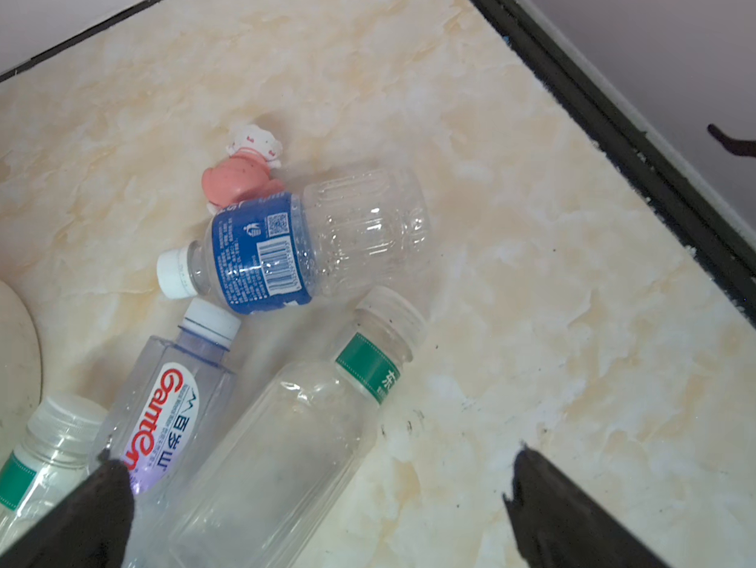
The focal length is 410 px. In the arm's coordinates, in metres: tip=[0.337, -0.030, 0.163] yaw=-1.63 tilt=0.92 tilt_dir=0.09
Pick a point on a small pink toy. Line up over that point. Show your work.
Small pink toy: pixel (244, 174)
Where the gripper would land: (376, 464)
Error right in the image: about -0.078 m
Error up in the image: about 0.165 m
Image right, in the arm's axes = (cos(yaw), sin(yaw)) = (cos(-1.63), sin(-1.63)) = (-0.059, -0.998)
Image up, in the arm's axes = (-sin(yaw), cos(yaw)) = (0.998, -0.059)
Move = error right * image right + error up * image up = -0.078 * (-0.059, -0.998) + 0.165 * (0.998, -0.059) = (0.169, 0.068) m
Goal = tip + move = (0.337, -0.030) + (0.169, 0.068) = (0.506, 0.038) m
Length of the move = sqrt(0.169^2 + 0.068^2) = 0.182 m
Lined up before the move (within 0.02 m)? 0.182 >= 0.02, so no
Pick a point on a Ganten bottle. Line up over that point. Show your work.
Ganten bottle: pixel (166, 402)
Where the gripper would land: (376, 464)
Error right in the image: about -0.106 m
Error up in the image: about 0.028 m
Image right, in the arm's axes = (cos(yaw), sin(yaw)) = (cos(-1.63), sin(-1.63)) = (-0.059, -0.998)
Image up, in the arm's axes = (-sin(yaw), cos(yaw)) = (0.998, -0.059)
Move = error right * image right + error up * image up = -0.106 * (-0.059, -0.998) + 0.028 * (0.998, -0.059) = (0.034, 0.104) m
Goal = tip + move = (0.337, -0.030) + (0.034, 0.104) = (0.371, 0.074) m
Length of the move = sqrt(0.034^2 + 0.104^2) = 0.109 m
Lined up before the move (within 0.02 m)? 0.109 >= 0.02, so no
